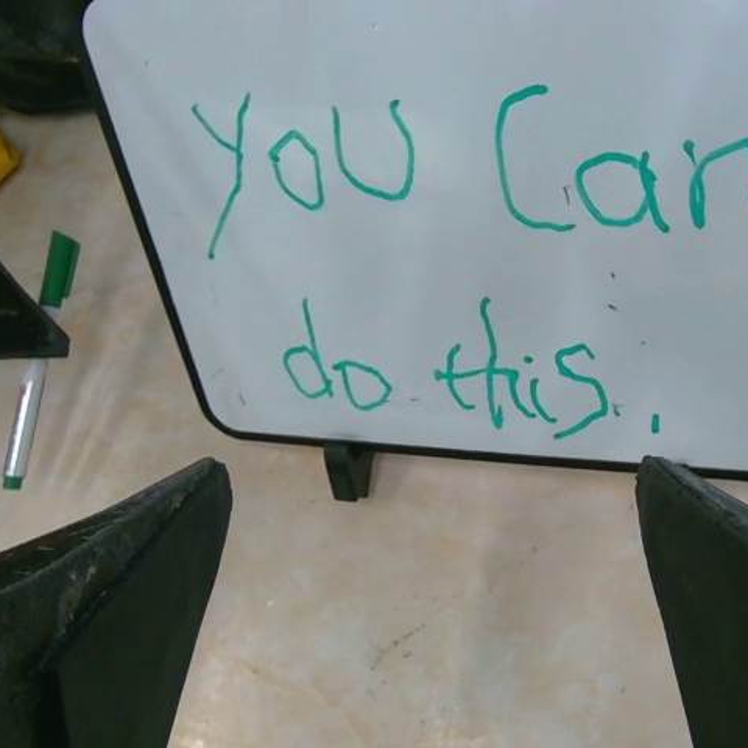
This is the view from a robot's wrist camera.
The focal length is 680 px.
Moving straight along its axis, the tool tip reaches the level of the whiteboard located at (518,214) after 0.130m.
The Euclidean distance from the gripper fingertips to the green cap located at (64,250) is 0.314m.
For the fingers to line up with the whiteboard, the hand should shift 0.029m to the right.
